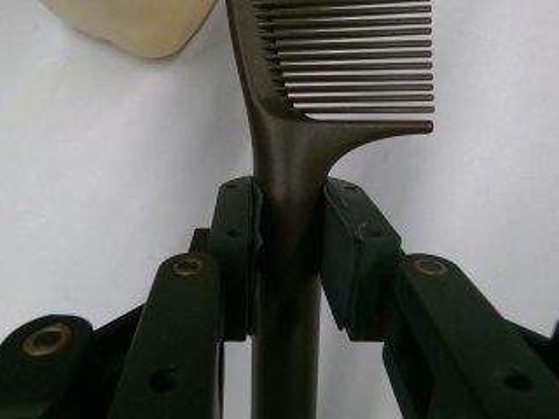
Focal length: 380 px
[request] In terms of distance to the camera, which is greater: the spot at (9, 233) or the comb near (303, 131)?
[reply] spot at (9, 233)
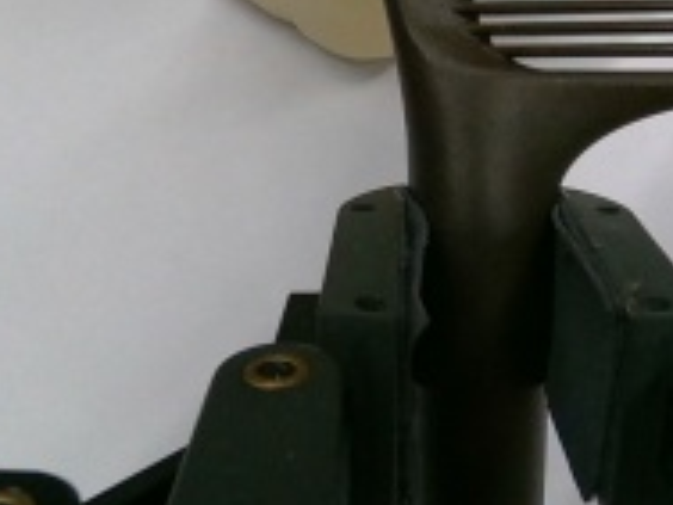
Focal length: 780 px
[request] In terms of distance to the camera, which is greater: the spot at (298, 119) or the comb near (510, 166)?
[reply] spot at (298, 119)
